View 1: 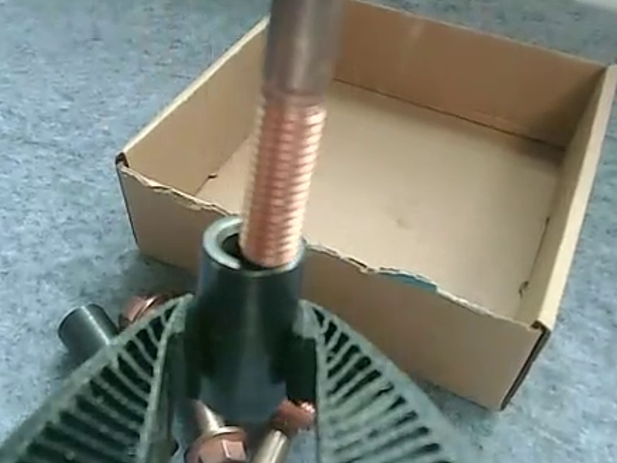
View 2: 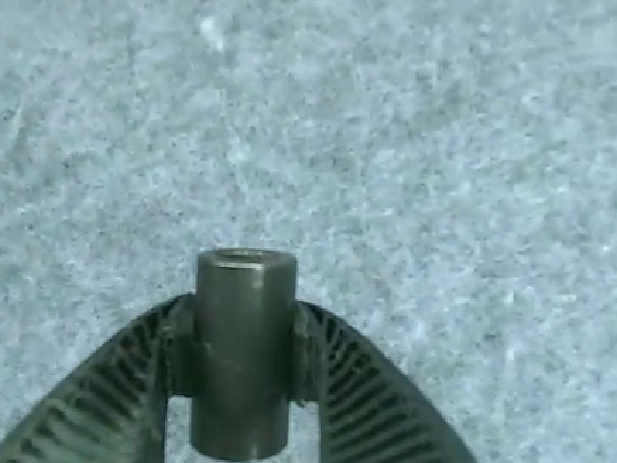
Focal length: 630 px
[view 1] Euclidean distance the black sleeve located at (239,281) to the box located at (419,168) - 21 cm
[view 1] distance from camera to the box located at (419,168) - 30 cm
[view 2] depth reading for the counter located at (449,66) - 15 cm
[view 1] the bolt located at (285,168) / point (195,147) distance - 18 cm
